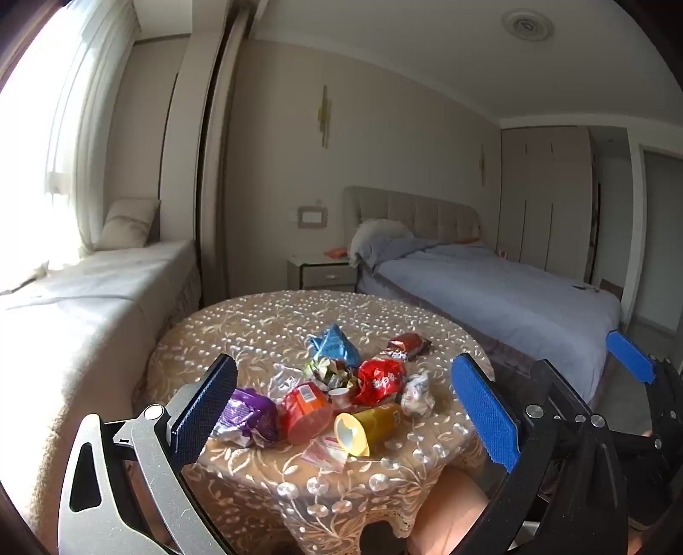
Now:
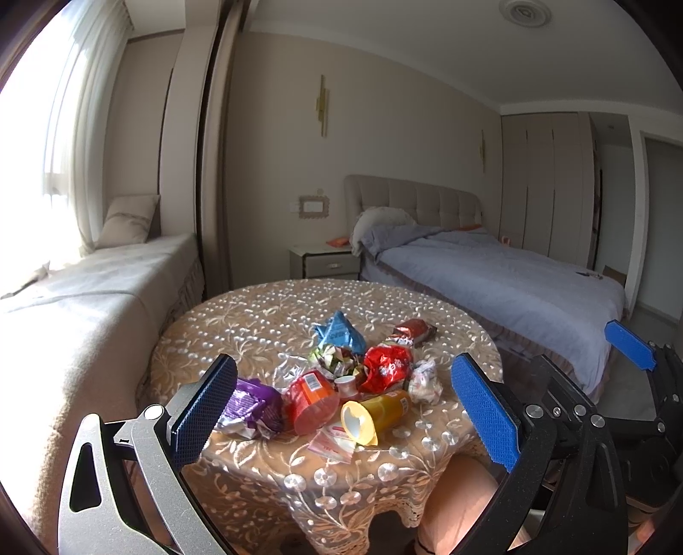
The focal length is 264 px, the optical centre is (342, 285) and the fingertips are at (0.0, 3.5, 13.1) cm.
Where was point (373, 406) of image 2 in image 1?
[366, 418]
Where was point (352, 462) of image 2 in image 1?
[344, 472]
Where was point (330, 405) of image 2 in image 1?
[324, 416]
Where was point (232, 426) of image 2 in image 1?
[227, 434]
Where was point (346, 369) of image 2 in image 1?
[340, 382]
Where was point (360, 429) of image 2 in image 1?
[352, 440]
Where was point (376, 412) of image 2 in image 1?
[368, 424]
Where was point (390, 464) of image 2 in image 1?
[382, 475]
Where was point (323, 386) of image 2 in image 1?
[317, 397]
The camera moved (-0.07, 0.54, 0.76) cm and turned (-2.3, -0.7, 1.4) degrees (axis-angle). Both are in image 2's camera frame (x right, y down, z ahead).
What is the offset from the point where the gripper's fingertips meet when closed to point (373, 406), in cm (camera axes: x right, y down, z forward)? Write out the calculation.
Same point in image 1: (366, 418)
Lens distortion: small
Without the rotation = (366, 418) rotated by (2.3, 0.7, -1.4) degrees = (372, 404)
Shift in y = 404 - 406 = -2 px, too small to triangulate
Depth: about 28.3 cm
Right of the camera: about 3.6 cm
Down from the camera: about 14.1 cm
Offset = (right, down, depth) - fingertips = (3.6, 14.1, 28.3) - (0.0, 3.5, 13.1) = (3.6, 10.6, 15.2) cm
Is that point where the fingertips would close? no
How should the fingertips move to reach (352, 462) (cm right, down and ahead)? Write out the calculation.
Same point in image 1: (344, 472)
Lens distortion: too large to triangulate
Depth: about 24.6 cm
Right of the camera: about 1.1 cm
Down from the camera: about 19.8 cm
Offset = (right, down, depth) - fingertips = (1.1, 19.8, 24.6) - (0.0, 3.5, 13.1) = (1.1, 16.3, 11.5) cm
Is that point where the fingertips would close? no
